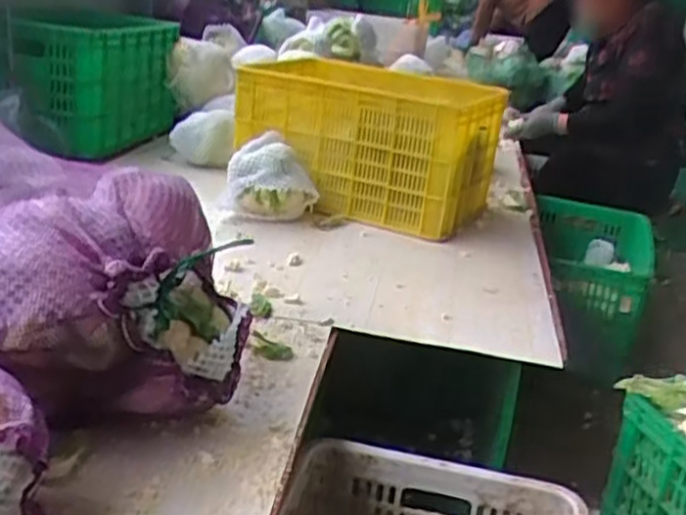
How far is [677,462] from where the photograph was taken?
1077 millimetres

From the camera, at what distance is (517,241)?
1.692m

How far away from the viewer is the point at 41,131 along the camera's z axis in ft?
6.694

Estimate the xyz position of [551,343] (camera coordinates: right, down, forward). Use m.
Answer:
(0.323, 0.133, 1.162)

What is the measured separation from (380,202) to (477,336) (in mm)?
494

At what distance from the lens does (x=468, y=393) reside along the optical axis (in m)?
1.292

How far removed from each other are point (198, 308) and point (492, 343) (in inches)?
19.45

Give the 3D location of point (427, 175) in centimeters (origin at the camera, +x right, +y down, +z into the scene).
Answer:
(17.0, -16.5, 152.3)

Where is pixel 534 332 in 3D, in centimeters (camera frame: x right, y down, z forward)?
(30.7, 12.0, 120.2)

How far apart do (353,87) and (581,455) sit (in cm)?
88.4

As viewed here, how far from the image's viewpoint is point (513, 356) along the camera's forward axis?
1125 millimetres

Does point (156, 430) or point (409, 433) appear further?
point (409, 433)

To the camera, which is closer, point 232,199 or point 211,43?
point 232,199

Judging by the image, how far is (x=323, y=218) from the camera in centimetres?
162.7

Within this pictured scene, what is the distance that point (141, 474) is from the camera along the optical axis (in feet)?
2.541

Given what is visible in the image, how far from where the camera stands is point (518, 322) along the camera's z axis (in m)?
1.222

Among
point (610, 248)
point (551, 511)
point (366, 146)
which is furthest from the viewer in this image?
point (610, 248)

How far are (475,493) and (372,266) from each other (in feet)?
1.620

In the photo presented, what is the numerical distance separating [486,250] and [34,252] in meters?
1.044

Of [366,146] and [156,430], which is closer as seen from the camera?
[156,430]

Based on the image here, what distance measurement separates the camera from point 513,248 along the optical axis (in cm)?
162.7

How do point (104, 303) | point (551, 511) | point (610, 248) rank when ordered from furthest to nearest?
point (610, 248) > point (551, 511) > point (104, 303)

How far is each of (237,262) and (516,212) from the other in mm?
841
